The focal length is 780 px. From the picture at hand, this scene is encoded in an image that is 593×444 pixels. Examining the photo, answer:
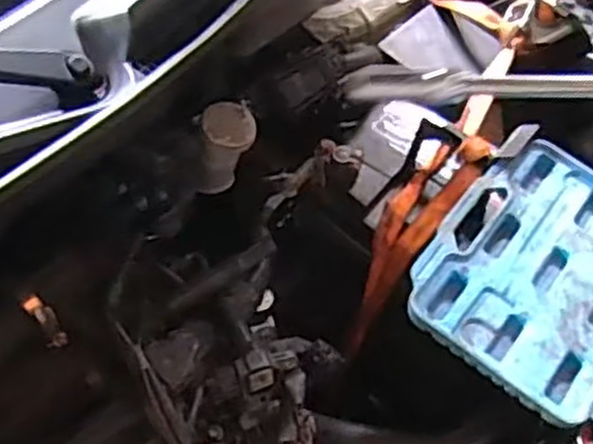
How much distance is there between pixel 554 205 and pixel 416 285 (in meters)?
0.17

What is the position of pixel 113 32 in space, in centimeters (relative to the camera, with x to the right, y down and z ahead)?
(-15.4, -16.1, 67.0)

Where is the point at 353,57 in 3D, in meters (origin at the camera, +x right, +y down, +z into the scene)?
(0.062, -0.176, 0.830)

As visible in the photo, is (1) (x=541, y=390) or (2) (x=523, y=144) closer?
(1) (x=541, y=390)

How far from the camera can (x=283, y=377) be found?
25.64 inches

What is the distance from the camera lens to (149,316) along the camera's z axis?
0.69 meters

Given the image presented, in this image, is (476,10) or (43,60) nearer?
(43,60)

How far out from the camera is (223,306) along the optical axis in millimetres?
708

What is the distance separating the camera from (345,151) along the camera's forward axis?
0.82m

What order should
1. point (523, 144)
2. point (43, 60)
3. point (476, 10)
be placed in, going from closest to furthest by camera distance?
point (43, 60) < point (523, 144) < point (476, 10)

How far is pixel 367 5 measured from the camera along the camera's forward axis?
0.96 meters

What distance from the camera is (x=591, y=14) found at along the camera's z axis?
89.7cm

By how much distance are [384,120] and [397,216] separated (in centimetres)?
12.9

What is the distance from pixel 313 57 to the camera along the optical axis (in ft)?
2.65

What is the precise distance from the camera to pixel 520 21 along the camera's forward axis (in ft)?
2.92

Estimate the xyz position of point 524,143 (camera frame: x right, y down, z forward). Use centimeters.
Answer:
(22.3, -7.7, 75.0)

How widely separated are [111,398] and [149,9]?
1.080 feet

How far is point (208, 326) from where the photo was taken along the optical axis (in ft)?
2.36

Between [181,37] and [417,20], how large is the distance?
0.37 m

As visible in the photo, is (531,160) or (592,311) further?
(531,160)

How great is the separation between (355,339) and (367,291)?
0.06 metres

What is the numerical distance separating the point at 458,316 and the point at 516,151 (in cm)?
18.4

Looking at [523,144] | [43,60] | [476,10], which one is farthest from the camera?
[476,10]
